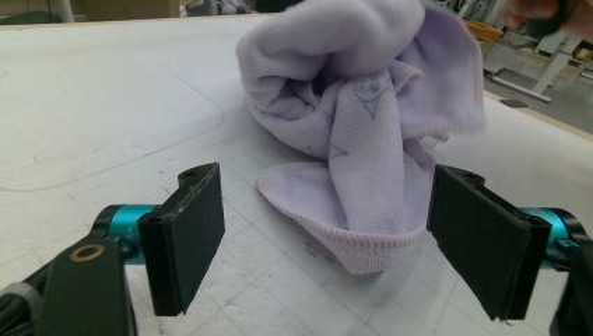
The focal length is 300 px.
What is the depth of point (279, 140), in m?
0.22
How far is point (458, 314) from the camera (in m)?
0.14
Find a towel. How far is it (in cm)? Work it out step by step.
Pixel: (361, 67)
Edges: (289, 144), (482, 112)
Apparent size = sqrt((482 - 289)**2 + (144 - 112)**2) = 196 px
Actual size ~ 11.8 cm
Distance = focal length * actual size / apparent size = 300 * 11.8 / 196 = 18.1 cm
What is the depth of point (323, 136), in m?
0.19
